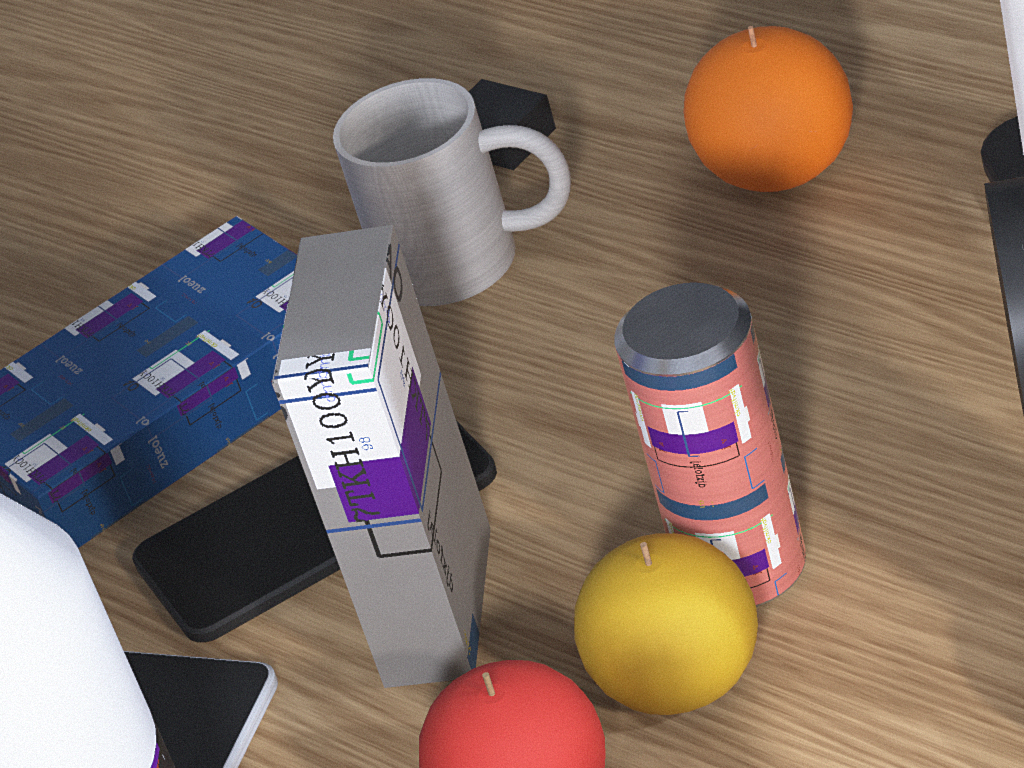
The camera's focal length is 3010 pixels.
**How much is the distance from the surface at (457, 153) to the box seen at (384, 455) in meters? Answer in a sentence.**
The straight-line distance between the surface at (457, 153) and the box seen at (384, 455) is 0.26 m.

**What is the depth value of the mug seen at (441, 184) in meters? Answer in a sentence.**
The mug seen at (441, 184) is at a depth of 1.37 m.

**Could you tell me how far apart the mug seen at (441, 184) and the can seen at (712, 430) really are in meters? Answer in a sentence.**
The mug seen at (441, 184) and the can seen at (712, 430) sit about 0.27 m from each other.

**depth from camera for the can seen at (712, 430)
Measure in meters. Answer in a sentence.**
In this image, the depth of the can seen at (712, 430) is roughly 1.14 m.

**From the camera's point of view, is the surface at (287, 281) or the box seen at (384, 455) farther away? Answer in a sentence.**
Between the surface at (287, 281) and the box seen at (384, 455), the one that lies farther from the camera is the surface at (287, 281).

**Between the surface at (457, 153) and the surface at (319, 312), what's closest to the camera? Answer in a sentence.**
In this photo, of the surface at (457, 153) and the surface at (319, 312), the one closer to the camera is the surface at (319, 312).

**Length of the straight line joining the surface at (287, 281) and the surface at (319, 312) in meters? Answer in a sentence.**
The direct distance between the surface at (287, 281) and the surface at (319, 312) works out to 0.25 m.

